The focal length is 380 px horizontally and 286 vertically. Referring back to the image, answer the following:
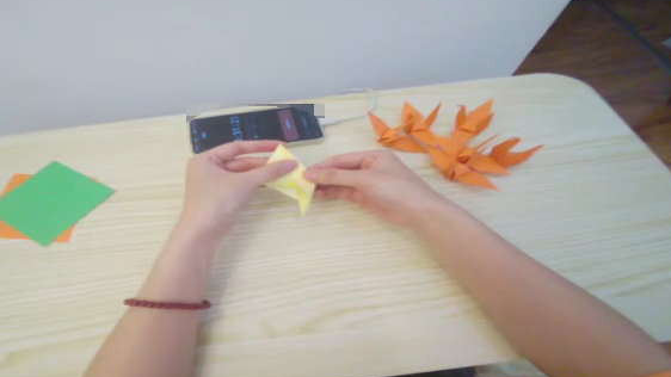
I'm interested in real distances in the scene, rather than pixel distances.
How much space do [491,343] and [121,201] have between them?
0.379 meters

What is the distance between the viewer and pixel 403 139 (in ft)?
1.435

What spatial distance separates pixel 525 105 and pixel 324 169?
294 millimetres

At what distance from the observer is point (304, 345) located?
0.289 meters

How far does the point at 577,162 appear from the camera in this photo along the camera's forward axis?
1.453 feet

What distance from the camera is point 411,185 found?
0.316m

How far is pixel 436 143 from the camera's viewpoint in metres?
0.427

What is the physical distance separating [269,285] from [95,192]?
23.0 centimetres

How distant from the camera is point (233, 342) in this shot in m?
0.287

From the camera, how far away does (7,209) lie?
34.6cm

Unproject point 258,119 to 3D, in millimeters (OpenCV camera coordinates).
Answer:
(-91, -104, 441)

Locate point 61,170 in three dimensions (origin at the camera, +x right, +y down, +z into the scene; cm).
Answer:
(-29.8, -2.8, 37.9)

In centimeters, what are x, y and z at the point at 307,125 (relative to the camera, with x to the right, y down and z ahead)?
(-3.4, -9.2, 43.9)

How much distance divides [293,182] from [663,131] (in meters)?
1.691

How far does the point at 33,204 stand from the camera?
35.3 centimetres

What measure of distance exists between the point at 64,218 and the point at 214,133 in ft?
0.652

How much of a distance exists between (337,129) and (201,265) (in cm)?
26.0

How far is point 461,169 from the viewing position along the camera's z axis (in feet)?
1.342
